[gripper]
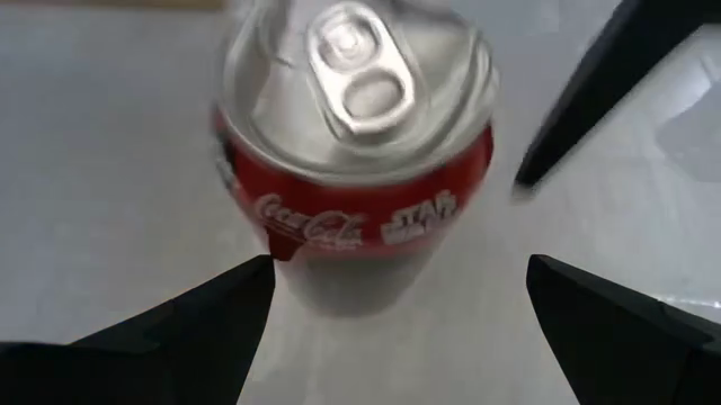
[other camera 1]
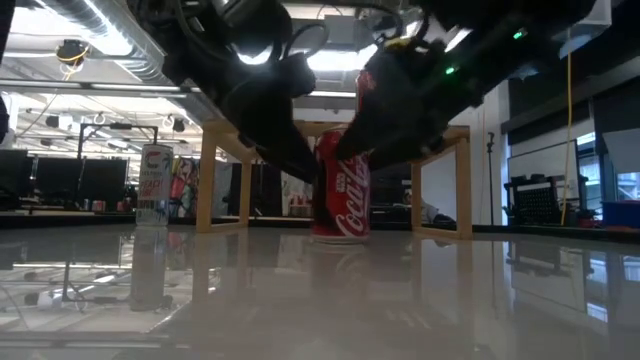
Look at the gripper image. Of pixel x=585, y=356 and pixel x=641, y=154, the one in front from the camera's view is pixel x=585, y=356.
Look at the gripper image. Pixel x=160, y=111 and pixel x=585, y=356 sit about 241 millimeters from each other.
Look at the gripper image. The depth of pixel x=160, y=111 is 220 millimeters.
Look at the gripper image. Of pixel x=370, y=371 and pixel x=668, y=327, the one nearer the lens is pixel x=668, y=327.
